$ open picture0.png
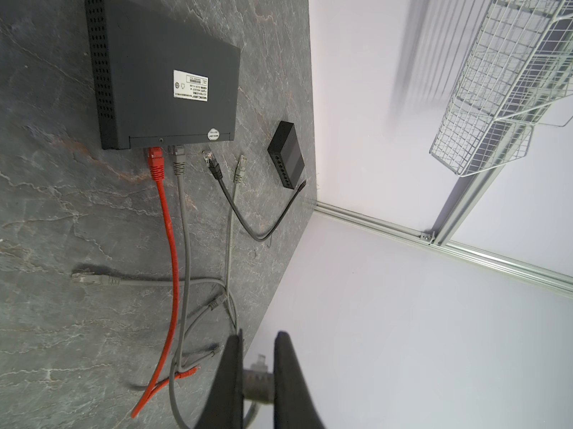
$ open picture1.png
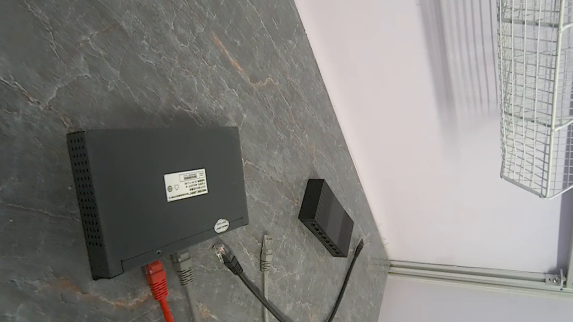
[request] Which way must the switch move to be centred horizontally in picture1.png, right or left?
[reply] Right.
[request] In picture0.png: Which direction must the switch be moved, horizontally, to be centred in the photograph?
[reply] Right.
